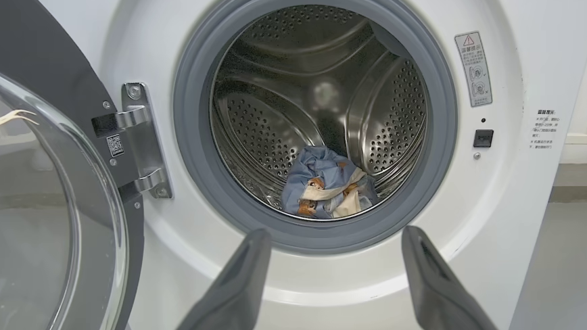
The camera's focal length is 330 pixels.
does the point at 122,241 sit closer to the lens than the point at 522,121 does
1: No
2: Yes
2: Yes
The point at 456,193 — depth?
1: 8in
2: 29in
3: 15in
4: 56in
3: 15in
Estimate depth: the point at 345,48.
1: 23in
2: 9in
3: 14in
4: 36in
1: 23in
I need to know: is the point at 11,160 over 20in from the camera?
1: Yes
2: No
2: No
